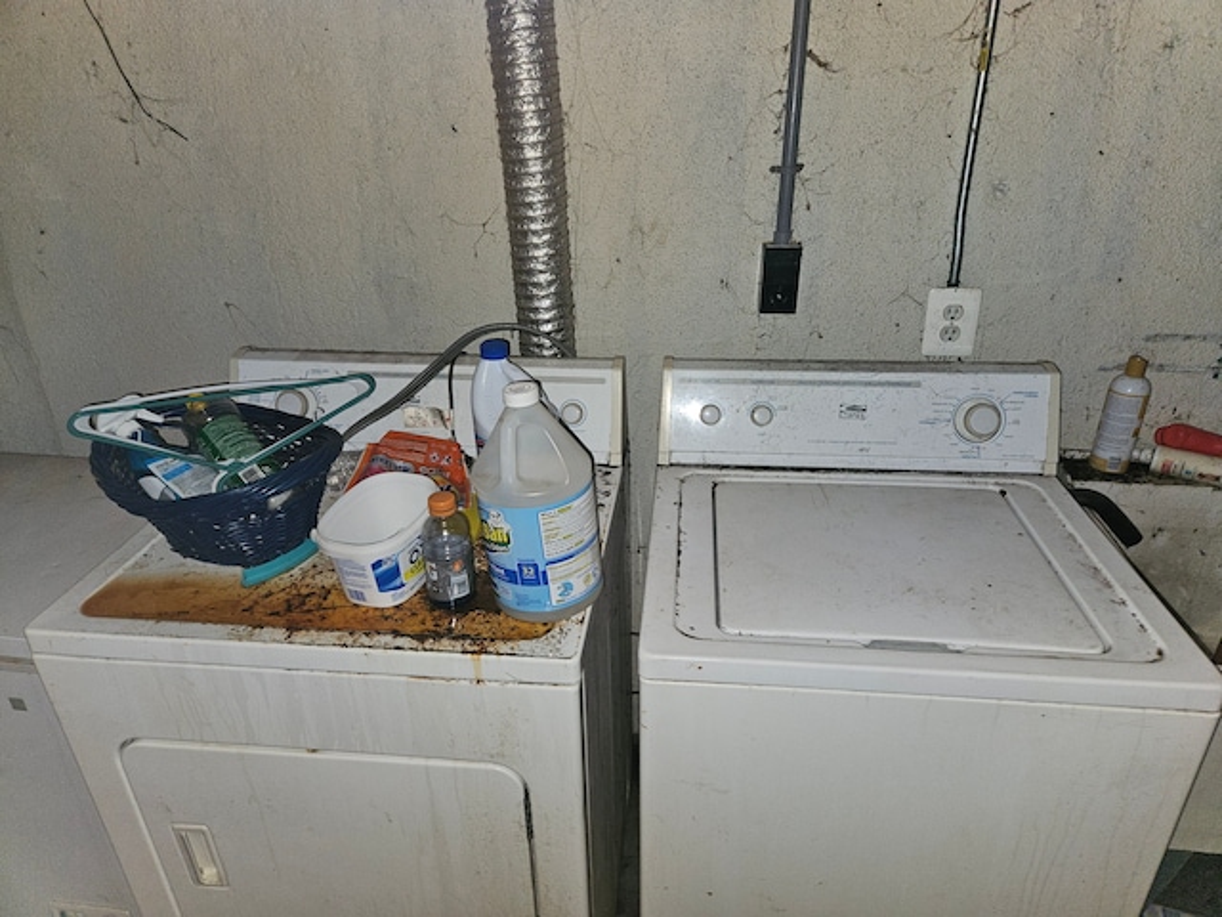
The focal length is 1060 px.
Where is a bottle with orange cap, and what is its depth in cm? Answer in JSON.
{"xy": [447, 554], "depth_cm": 131.5}
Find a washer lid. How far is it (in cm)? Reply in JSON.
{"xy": [900, 566], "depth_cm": 139.1}
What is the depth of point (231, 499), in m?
1.32
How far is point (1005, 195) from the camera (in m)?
1.71
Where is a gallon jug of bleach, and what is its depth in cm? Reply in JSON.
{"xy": [537, 511], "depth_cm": 124.1}
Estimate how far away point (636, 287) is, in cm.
185.5
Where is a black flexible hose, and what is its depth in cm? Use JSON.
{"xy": [442, 365], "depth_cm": 167.0}
